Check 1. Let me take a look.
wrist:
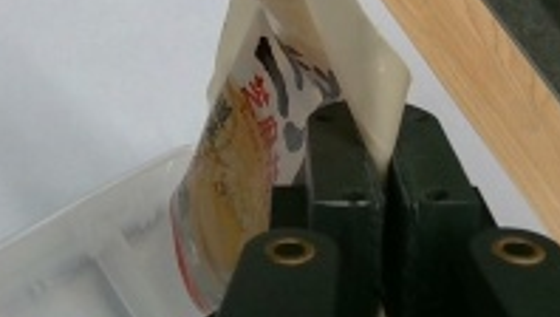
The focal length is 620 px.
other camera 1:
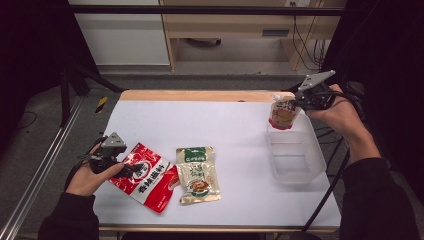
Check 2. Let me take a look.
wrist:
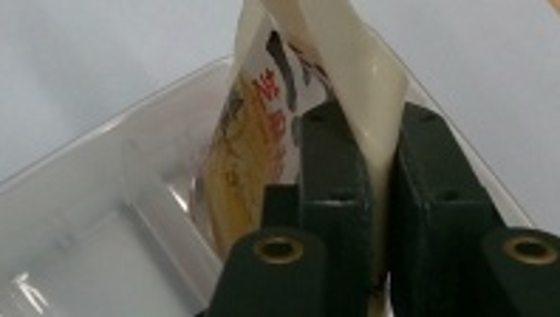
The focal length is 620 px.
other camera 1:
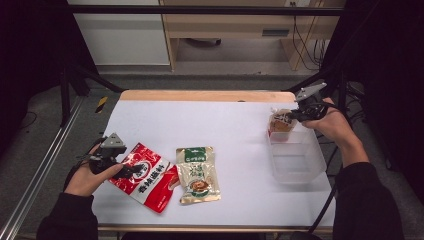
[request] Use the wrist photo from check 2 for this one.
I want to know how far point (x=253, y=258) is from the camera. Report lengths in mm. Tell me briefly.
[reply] Looks like 70 mm.
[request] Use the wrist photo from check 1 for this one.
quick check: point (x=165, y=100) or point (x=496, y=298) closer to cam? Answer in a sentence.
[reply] Point (x=496, y=298) is in front.
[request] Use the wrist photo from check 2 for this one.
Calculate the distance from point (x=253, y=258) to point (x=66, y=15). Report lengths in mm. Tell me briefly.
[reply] approx 201 mm
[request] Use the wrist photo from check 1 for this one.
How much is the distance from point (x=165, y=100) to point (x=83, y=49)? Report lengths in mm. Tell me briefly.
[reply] Close to 46 mm.
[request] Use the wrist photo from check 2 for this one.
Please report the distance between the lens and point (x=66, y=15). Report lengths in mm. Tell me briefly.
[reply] Somewhere near 241 mm.
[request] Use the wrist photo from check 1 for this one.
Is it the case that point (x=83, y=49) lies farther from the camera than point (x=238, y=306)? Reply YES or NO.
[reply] YES
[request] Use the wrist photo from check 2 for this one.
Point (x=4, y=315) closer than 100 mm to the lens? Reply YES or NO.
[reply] NO
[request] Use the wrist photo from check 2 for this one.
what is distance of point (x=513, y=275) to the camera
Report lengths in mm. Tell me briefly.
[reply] Looks like 64 mm.
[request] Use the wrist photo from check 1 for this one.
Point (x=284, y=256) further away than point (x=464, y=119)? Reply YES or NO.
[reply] NO
